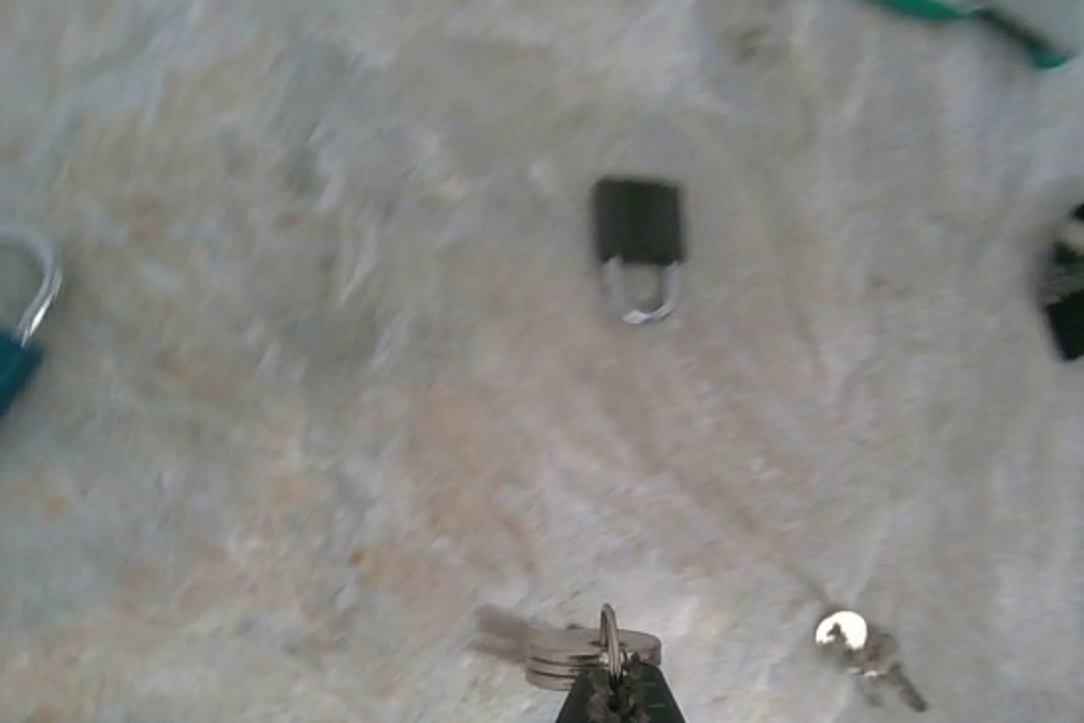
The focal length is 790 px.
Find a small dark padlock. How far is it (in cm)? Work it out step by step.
Location: (637, 214)
Opposite edges: (635, 178), (646, 321)
Size in pixels = √((646 - 635)² + (321 - 178)²) = 143 px
Real size ≈ 5.0 cm
Distance = focal length × real size / size in pixels = 790 × 5.0 / 143 = 27.6 cm
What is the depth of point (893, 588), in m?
0.30
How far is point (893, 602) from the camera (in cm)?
29.8
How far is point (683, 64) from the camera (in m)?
0.30
